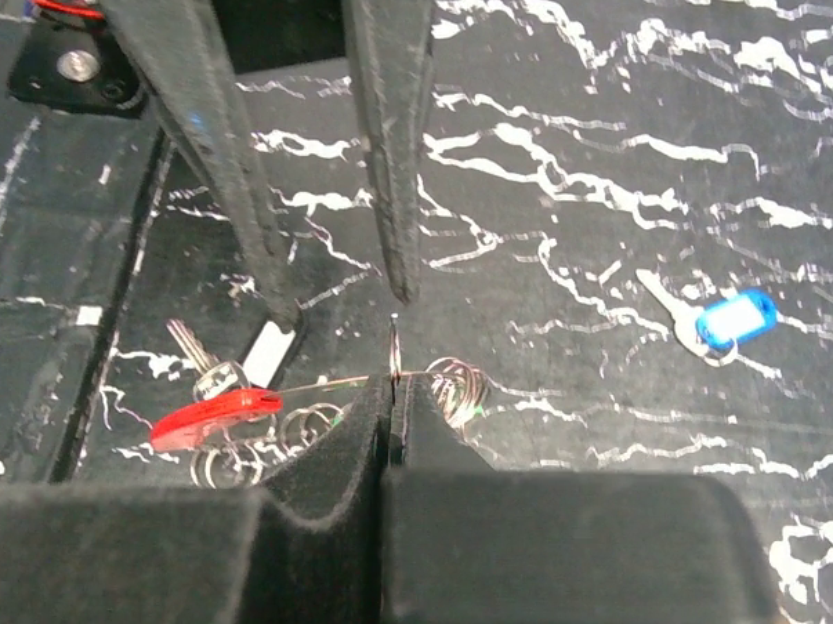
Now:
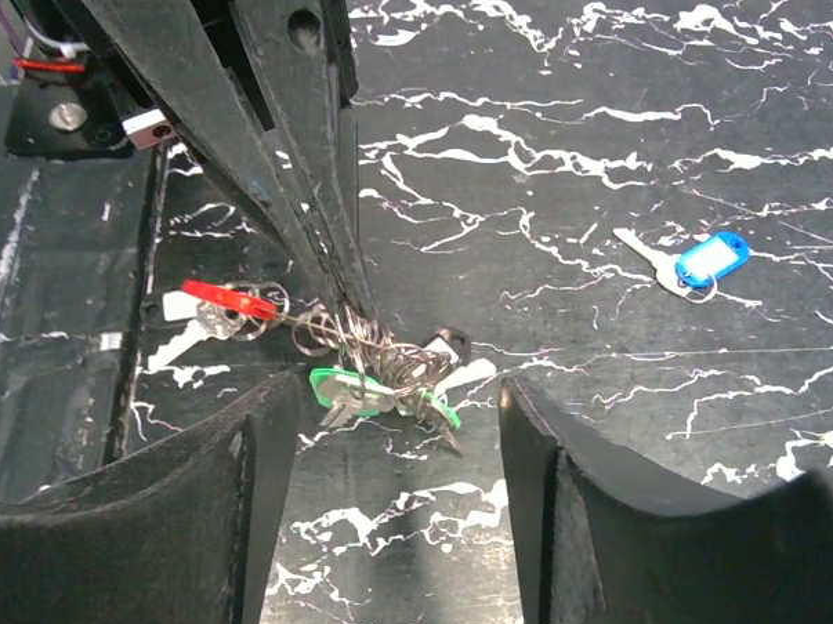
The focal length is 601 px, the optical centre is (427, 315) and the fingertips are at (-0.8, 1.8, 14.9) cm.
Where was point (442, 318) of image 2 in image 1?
[442, 341]
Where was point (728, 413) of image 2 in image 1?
[727, 488]
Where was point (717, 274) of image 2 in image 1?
[739, 335]
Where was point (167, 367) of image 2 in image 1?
[144, 353]
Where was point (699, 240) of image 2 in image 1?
[725, 297]
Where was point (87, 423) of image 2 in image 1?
[52, 400]
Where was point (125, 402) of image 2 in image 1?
[95, 382]
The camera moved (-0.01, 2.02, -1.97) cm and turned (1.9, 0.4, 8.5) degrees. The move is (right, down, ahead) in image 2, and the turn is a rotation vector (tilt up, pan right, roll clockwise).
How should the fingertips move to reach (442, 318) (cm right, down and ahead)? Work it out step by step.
In image 1: (442, 341)
Lens distortion: small
Corrected for the turn = (442, 341) rotated by (-1.9, -0.4, -8.5) degrees = (443, 359)
Parallax in y = 359 − 318 = 41 px
Pixels from centre = 359 − 315 = 44 px
Depth = (focal length × move down − pixels from centre × move ahead) / parallax = (601 × 2.02 − 44 × (-1.97)) / 41 = (1214.02 − (-86.68)) / 41 = 1300.7 / 41 = 31.7 cm
Right of the camera = (x − centre x) × depth / focal length = (442 − 427) × 31.7 / 601 = 0.8 cm
Down from the camera = (y − centre y) × depth / focal length = (318 − 315) × 31.7 / 601 = 0.2 cm
From the fingertips = (right, down, depth) − fingertips = (0.8, 0.2, 31.7) − (-0.8, 1.8, 14.9) = (1.6, -1.6, 16.8) cm
Would the fingertips close on that exact spot? no
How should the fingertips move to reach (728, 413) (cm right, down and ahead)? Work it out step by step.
In image 1: (727, 488)
Lens distortion: small
Corrected for the turn = (727, 488) rotated by (-1.9, -0.4, -8.5) degrees = (748, 463)
Parallax in y = 463 − 413 = 50 px
Pixels from centre = 463 − 315 = 148 px
Depth = (focal length × move down − pixels from centre × move ahead) / parallax = (601 × 2.02 − 148 × (-1.97)) / 50 = (1214.02 − (-291.56)) / 50 = 1505.58 / 50 = 30.1 cm
Right of the camera = (x − centre x) × depth / focal length = (728 − 427) × 30.1 / 601 = 15.1 cm
Down from the camera = (y − centre y) × depth / focal length = (413 − 315) × 30.1 / 601 = 4.9 cm
From the fingertips = (right, down, depth) − fingertips = (15.1, 4.9, 30.1) − (-0.8, 1.8, 14.9) = (15.9, 3.1, 15.2) cm
Would the fingertips close on that exact spot? no
